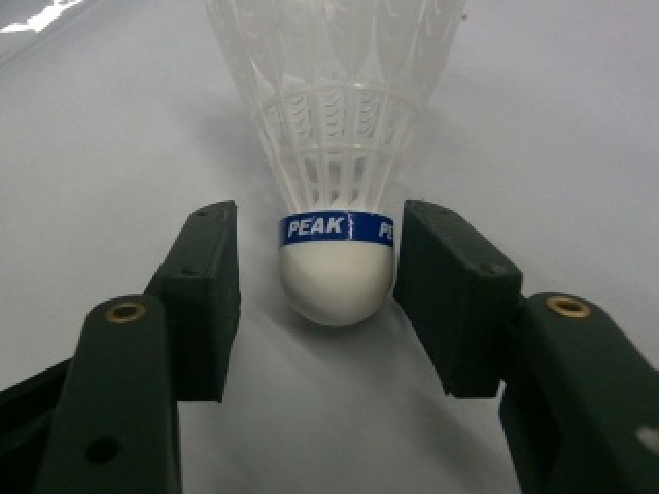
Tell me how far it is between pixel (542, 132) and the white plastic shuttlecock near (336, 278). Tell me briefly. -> Around 0.083m.
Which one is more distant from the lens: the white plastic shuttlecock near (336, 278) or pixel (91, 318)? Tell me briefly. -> The white plastic shuttlecock near (336, 278), by depth.
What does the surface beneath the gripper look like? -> Plain, pale grey or whitish
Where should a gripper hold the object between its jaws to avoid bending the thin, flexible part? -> By the firm rounded base
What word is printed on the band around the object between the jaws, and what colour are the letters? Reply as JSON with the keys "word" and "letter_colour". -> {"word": "PEAK", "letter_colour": "white"}
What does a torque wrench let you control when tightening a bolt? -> How much twisting force is applied
